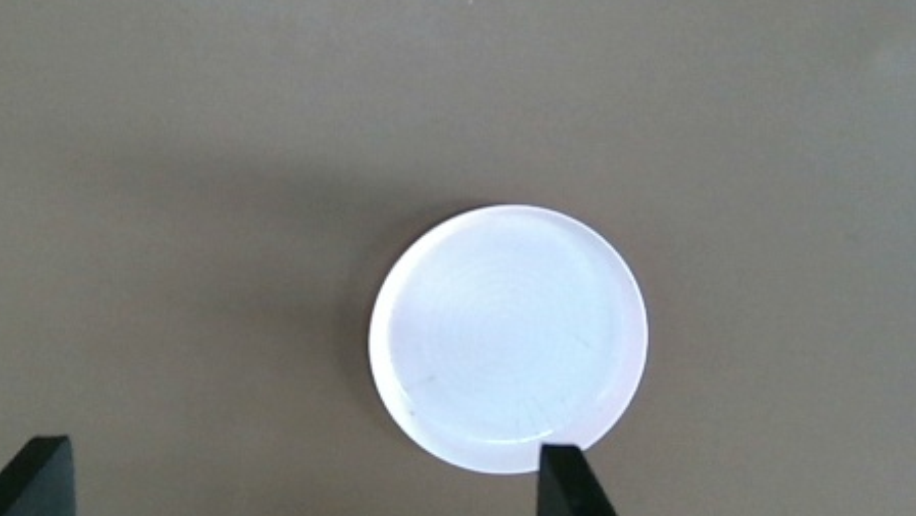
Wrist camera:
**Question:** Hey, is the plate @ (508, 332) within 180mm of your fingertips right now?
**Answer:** No

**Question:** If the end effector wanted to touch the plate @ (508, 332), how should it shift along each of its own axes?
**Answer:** 111mm to the right, 90mm down, 362mm forward

